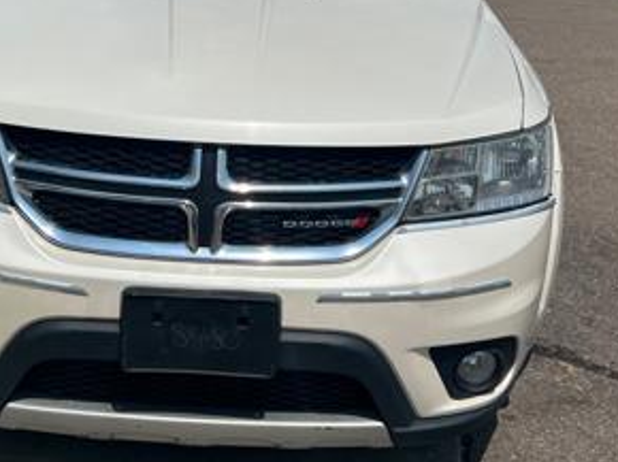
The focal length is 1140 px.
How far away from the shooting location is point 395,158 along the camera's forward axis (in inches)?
102

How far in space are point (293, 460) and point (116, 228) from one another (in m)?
0.96

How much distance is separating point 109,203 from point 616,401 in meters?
1.89

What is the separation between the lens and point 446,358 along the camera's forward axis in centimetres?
268

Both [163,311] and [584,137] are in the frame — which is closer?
[163,311]

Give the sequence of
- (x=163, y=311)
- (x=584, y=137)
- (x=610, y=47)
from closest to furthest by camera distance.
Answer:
1. (x=163, y=311)
2. (x=584, y=137)
3. (x=610, y=47)

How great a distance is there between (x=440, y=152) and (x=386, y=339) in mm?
441

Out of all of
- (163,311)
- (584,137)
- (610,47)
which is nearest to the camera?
(163,311)

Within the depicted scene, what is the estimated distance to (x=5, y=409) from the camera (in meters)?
2.59

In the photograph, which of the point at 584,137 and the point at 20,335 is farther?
the point at 584,137

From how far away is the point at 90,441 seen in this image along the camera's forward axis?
3090 mm

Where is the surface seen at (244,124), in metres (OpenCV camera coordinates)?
(-0.14, -0.23, 2.48)

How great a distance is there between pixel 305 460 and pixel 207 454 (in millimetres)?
264

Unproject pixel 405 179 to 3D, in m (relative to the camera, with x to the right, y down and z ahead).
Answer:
(0.22, -0.12, 2.59)

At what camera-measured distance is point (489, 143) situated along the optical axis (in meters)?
2.70

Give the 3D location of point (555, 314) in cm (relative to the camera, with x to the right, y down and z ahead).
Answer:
(89, 29, 428)

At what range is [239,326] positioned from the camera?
8.09ft

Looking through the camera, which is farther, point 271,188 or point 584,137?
point 584,137

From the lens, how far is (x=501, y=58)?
309 cm

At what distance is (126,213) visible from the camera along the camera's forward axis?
2.49m

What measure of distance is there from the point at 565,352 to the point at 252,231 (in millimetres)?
1789

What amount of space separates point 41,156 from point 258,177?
0.49 meters

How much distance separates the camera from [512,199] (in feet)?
9.04
